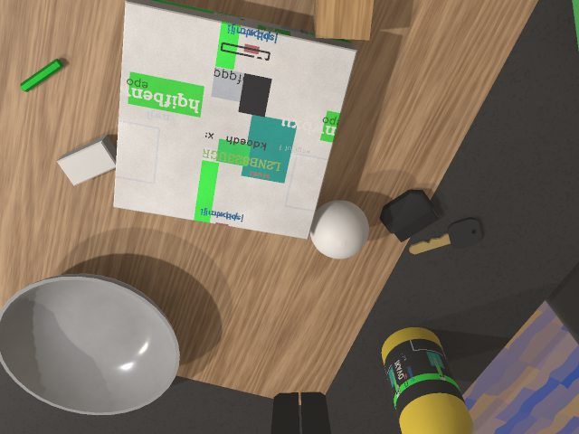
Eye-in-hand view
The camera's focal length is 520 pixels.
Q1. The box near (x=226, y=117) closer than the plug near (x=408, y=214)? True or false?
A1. true

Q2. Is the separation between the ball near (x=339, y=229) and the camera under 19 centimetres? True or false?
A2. false

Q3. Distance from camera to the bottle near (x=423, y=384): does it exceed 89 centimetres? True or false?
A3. false

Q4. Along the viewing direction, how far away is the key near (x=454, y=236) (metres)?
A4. ~0.407 metres

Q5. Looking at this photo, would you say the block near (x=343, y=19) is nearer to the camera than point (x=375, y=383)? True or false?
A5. true

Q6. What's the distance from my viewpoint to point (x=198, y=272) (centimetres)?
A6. ~42.0 centimetres

